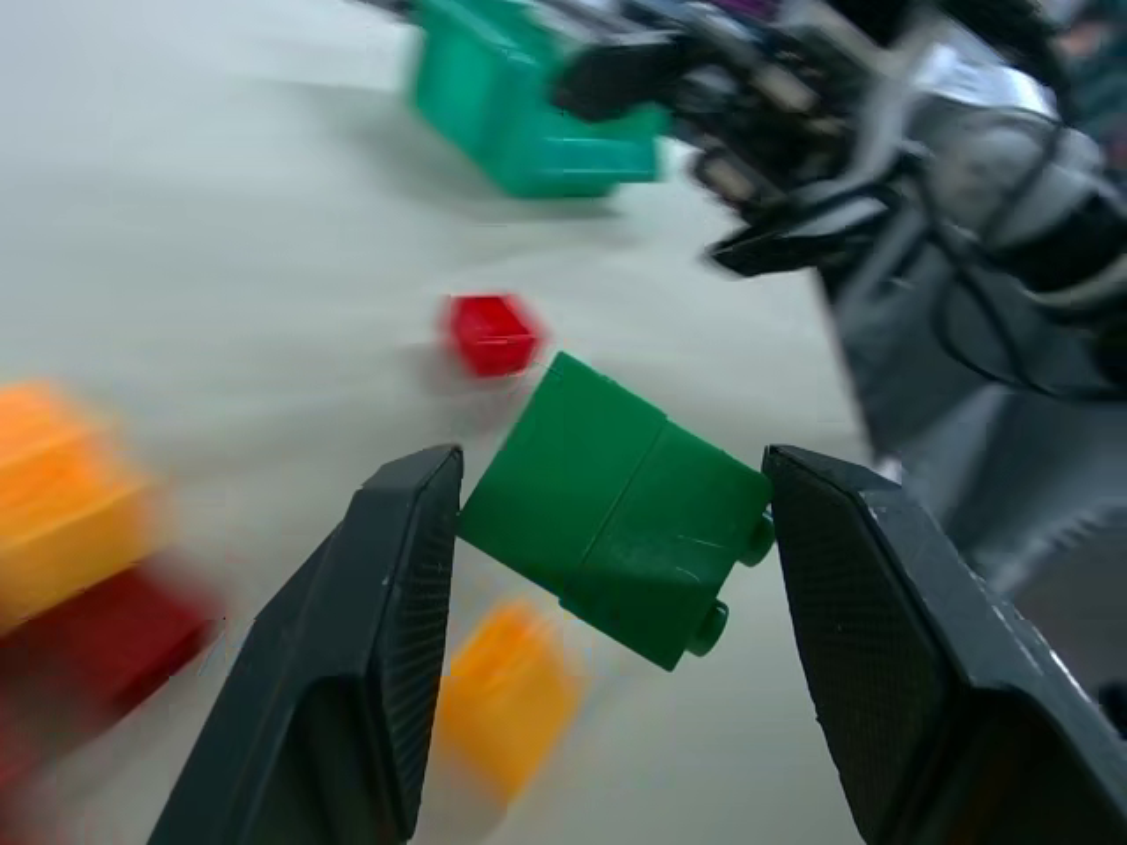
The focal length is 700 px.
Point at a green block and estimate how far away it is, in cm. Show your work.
Location: (618, 509)
Edges: (503, 443), (724, 578)
Span in pixels = √((724 − 503)² + (578 − 443)²) = 259 px
Actual span ≈ 3.7 cm
Depth = focal length × actual span / span in pixels = 700 × 3.7 / 259 = 10.0 cm
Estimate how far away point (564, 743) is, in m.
0.172
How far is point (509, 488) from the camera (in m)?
0.101
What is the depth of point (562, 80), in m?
0.232
